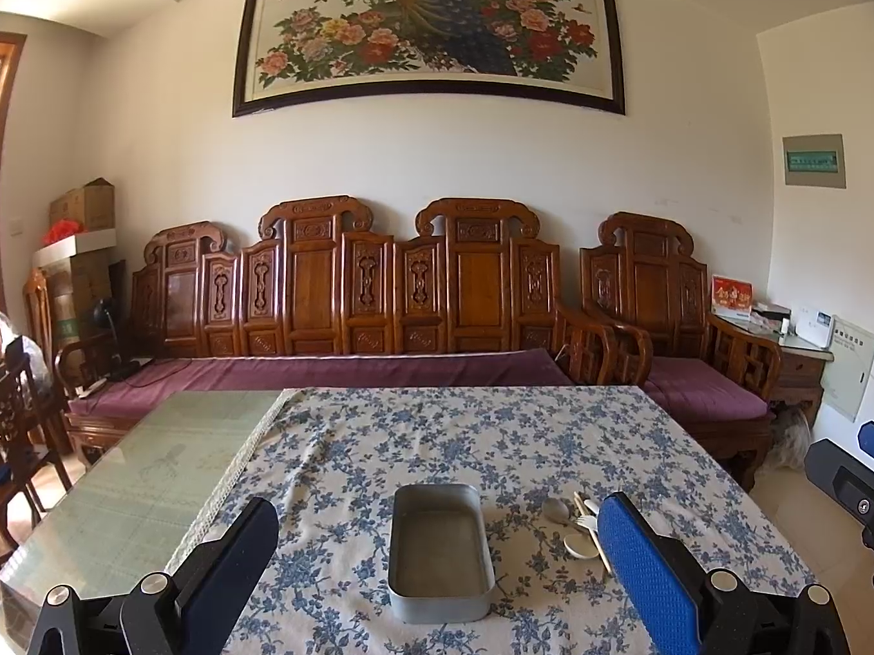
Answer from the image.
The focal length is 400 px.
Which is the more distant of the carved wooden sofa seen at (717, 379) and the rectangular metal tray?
the carved wooden sofa
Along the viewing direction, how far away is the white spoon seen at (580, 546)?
20.0 inches
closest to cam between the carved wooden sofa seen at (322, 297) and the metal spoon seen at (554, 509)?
the metal spoon
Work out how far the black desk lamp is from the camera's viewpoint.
52.3 inches
